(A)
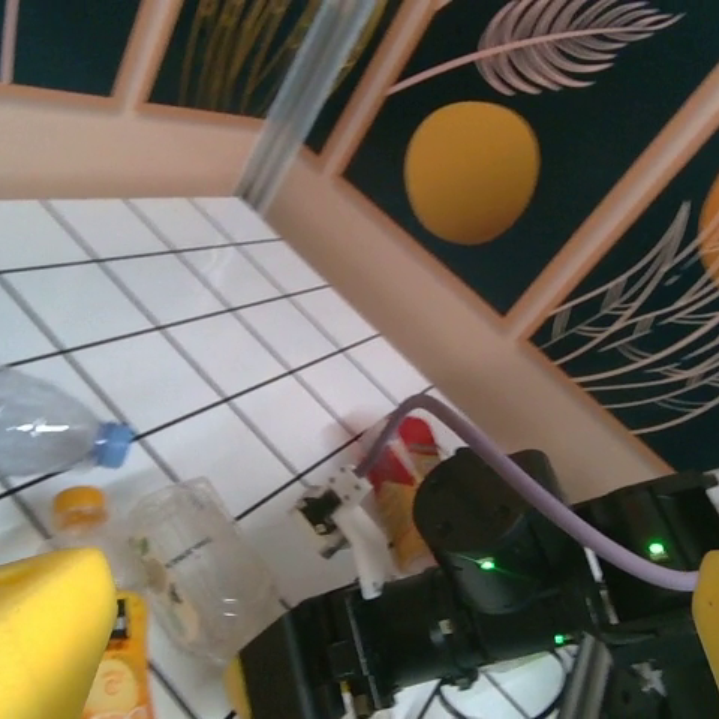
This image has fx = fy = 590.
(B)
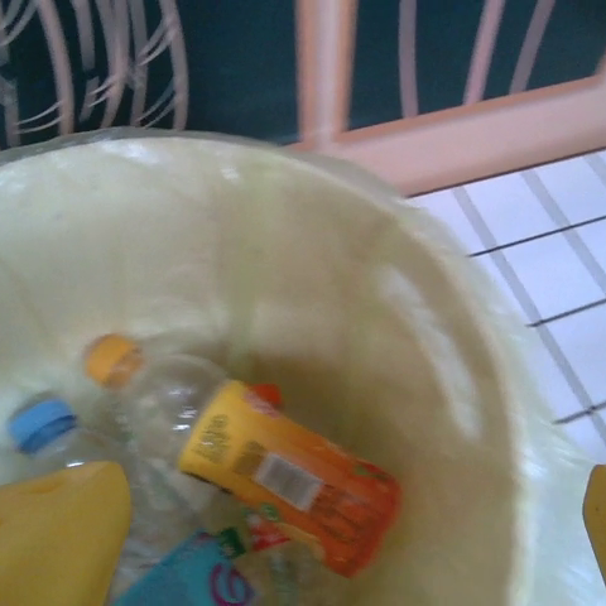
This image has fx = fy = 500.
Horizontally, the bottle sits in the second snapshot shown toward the left.
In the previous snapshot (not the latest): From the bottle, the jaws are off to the right as seen in the photo.
